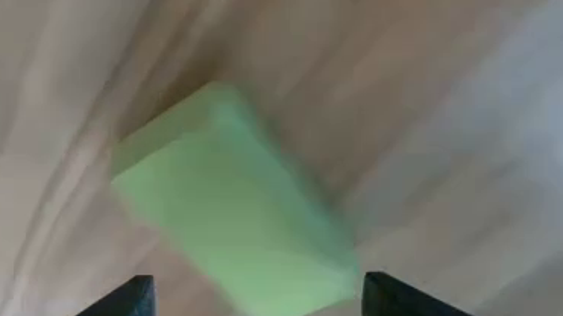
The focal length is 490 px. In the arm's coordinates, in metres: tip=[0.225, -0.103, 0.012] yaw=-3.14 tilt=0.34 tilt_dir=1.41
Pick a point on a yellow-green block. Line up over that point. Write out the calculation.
Yellow-green block: pixel (205, 180)
Where the gripper would land: (264, 261)
Offset right in the image: about -0.014 m
Offset up in the image: about 0.024 m
Image right, in the arm's axes = (cos(yaw), sin(yaw)) = (cos(-3.14), sin(-3.14)) = (-1.000, -0.002)
Image up, in the arm's axes = (-sin(yaw), cos(yaw)) = (0.002, -1.000)
Move = offset right * image right + offset up * image up = -0.014 * (-1.000, -0.002) + 0.024 * (0.002, -1.000) = (0.014, -0.024) m
Target = tip + move = (0.225, -0.103) + (0.014, -0.024) = (0.239, -0.127) m
Distance to move = sqrt(0.014^2 + (-0.024)^2) = 0.028 m
Lined up to begin with (within 0.02 m)? 0.028 >= 0.02, so no
